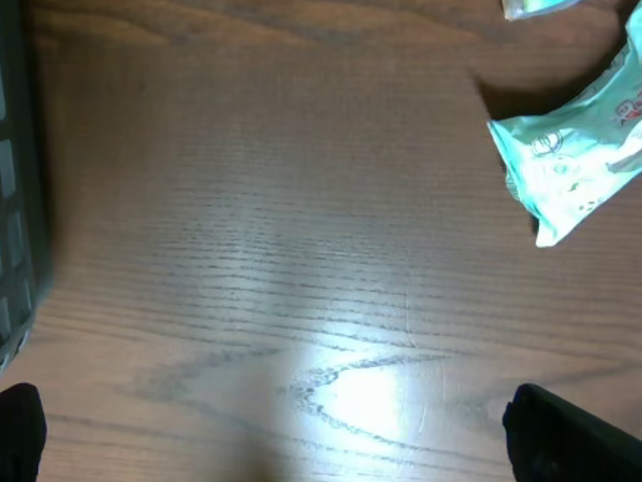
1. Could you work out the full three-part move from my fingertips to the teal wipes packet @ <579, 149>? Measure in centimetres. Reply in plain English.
Go 14.1 cm right, 1.6 cm up and 14.2 cm forward.
